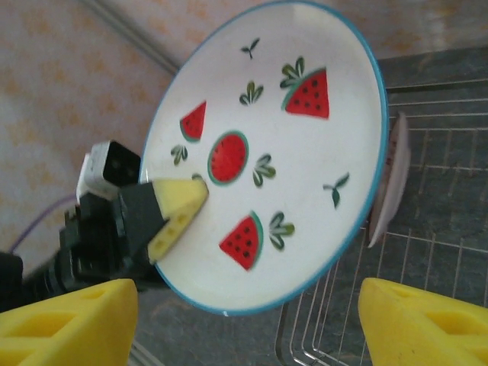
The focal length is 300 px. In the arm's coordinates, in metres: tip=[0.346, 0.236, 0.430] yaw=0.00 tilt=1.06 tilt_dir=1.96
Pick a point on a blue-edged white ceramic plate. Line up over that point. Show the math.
Blue-edged white ceramic plate: pixel (273, 112)
Where the gripper would land: (421, 326)
Offset right in the picture ≈ -0.017 m
Offset up in the picture ≈ 0.118 m
Picture right, in the arm's axes = (cos(yaw), sin(yaw)) = (cos(0.00), sin(0.00)) = (1.000, 0.000)
Picture up, in the arm's axes = (-sin(yaw), cos(yaw)) = (0.000, 1.000)
Move = offset right × picture right + offset up × picture up = -0.017 × (1.000, 0.000) + 0.118 × (0.000, 1.000) = (-0.017, 0.118) m
Target = tip + move = (0.346, 0.236) + (-0.017, 0.118) = (0.329, 0.354) m
Length of the move = √((-0.017)² + 0.118²) = 0.119 m
Lined up before the move (within 0.02 m)? 0.119 ≥ 0.02, so no
